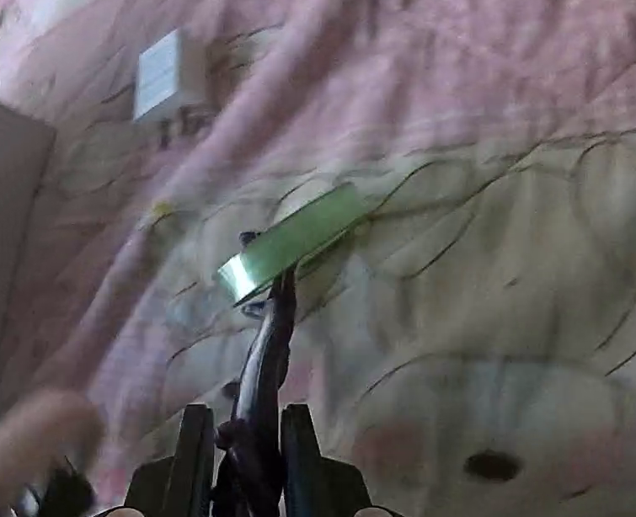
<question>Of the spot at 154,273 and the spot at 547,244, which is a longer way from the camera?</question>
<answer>spot at 154,273</answer>
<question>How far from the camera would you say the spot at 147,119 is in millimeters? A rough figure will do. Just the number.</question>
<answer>217</answer>
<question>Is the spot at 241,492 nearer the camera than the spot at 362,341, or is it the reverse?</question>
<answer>spot at 241,492</answer>
